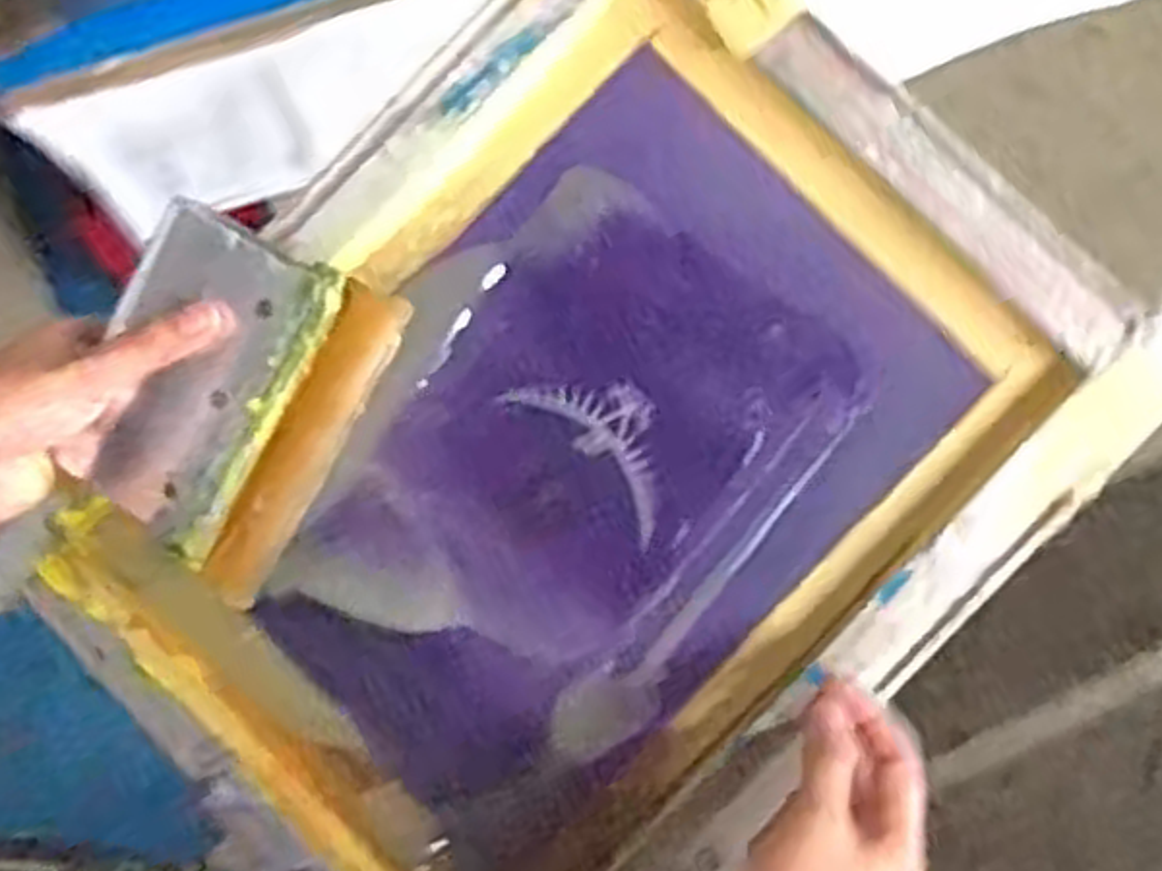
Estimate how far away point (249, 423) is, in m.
0.594
